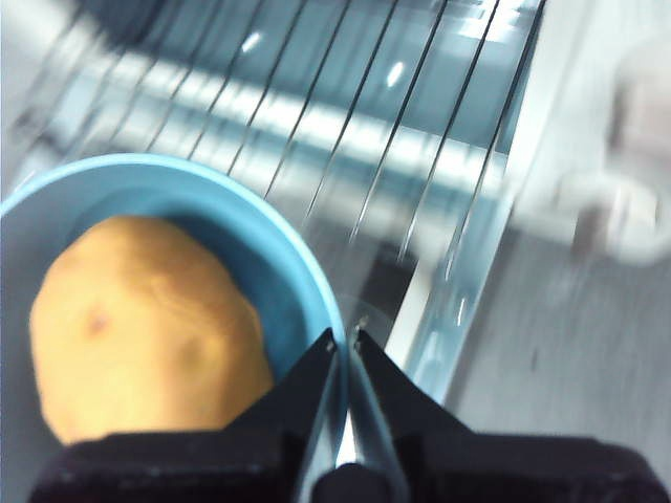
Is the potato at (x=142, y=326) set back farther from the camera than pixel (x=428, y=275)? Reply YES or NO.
NO.
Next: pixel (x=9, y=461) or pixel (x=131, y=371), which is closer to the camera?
pixel (x=131, y=371)
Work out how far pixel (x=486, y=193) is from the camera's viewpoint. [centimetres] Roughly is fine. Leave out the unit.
24
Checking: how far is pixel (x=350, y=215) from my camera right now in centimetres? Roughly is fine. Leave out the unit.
29
